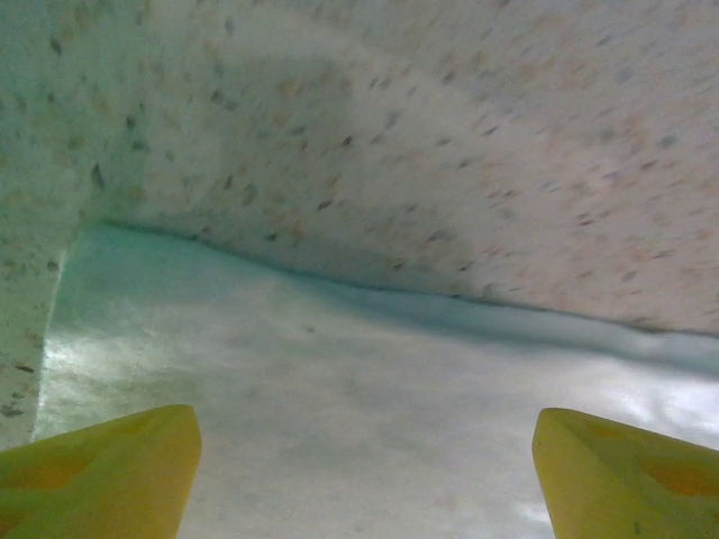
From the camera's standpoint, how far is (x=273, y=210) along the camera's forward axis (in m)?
0.093

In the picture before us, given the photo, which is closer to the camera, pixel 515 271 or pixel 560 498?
pixel 560 498

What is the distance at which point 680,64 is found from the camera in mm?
98

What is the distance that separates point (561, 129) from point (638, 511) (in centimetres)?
7.6

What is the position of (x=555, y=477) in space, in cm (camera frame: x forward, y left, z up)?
(8.4, -3.8, -4.1)

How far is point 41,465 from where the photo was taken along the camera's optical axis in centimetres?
6.9

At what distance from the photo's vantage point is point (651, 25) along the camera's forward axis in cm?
9.5

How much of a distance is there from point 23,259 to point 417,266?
0.083 meters

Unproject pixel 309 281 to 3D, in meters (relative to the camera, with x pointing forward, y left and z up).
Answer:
(0.099, 0.011, -0.003)

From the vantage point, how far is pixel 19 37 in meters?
0.076

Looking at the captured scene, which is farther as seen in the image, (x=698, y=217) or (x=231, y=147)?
(x=698, y=217)

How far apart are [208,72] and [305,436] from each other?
0.087m

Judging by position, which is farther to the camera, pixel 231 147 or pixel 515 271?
pixel 515 271

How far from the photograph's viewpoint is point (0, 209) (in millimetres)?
83

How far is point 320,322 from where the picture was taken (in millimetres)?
103

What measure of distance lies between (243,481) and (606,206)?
0.378 ft

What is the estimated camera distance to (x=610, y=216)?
10.8 centimetres
